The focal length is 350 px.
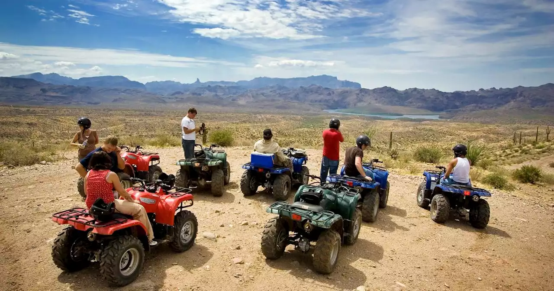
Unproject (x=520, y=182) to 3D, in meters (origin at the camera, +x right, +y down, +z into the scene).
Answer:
(9.82, 1.49, 13.89)

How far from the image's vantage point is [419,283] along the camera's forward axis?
5.30 meters

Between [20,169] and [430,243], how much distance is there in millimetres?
12575

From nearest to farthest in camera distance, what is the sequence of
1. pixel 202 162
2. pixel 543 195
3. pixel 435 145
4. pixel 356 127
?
pixel 202 162 → pixel 543 195 → pixel 435 145 → pixel 356 127

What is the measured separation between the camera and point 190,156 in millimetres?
9875

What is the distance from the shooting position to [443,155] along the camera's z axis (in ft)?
74.3

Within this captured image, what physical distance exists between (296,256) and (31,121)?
57462 millimetres

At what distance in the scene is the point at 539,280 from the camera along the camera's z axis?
5.67m

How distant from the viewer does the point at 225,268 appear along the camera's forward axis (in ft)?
17.7

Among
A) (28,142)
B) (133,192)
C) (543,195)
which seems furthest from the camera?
(28,142)

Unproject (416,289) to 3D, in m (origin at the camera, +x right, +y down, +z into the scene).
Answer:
(2.07, 2.14, 5.14)

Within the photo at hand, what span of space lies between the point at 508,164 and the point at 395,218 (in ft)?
53.9

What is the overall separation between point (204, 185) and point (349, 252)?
468 cm

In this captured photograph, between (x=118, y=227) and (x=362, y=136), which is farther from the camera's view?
(x=362, y=136)

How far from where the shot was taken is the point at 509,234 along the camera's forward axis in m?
7.75

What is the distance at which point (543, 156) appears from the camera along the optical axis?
22.9 meters

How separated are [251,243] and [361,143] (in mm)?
3345

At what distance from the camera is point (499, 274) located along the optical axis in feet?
18.9

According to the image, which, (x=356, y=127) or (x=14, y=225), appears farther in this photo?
(x=356, y=127)

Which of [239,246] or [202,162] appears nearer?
[239,246]

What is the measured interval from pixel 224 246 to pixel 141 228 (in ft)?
5.53

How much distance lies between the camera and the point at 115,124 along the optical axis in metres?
60.5

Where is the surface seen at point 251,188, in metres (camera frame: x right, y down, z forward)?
(-0.68, 1.15, 9.32)
